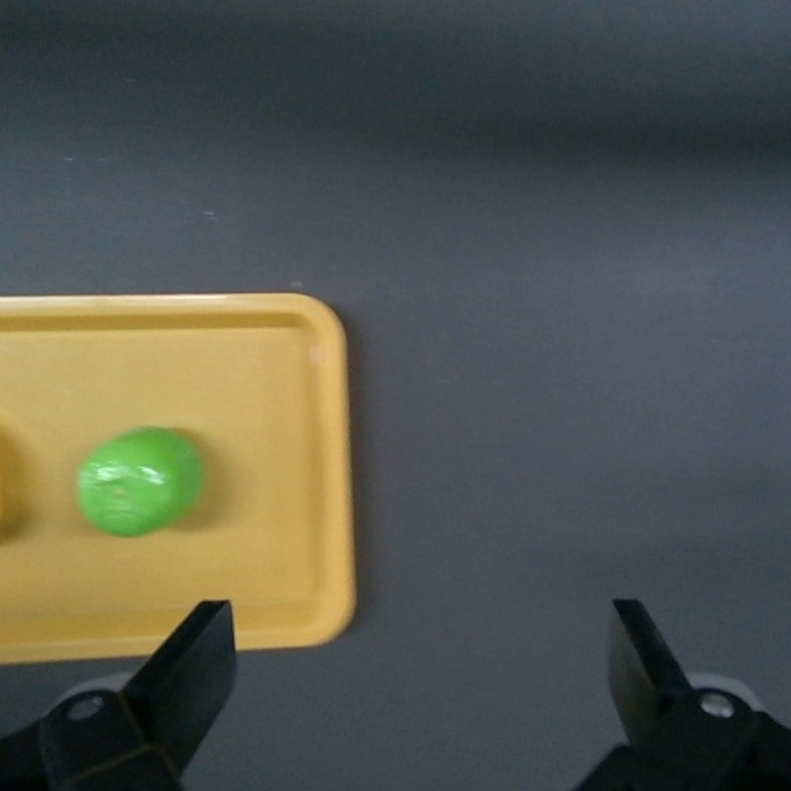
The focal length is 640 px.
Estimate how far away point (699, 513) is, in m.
0.530
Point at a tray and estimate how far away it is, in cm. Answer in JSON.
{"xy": [45, 374], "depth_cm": 47.0}
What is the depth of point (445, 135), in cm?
48.3
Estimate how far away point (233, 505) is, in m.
0.493
